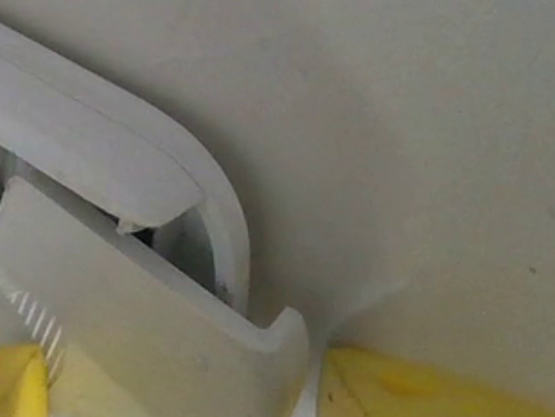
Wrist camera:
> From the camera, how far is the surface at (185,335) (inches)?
3.3 in
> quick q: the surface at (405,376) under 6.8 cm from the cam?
no
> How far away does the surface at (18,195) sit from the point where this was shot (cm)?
8.5 cm
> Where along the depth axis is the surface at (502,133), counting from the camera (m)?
0.071 m
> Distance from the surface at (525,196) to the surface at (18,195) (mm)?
58 mm
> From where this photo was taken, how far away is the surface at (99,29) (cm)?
8.7 cm
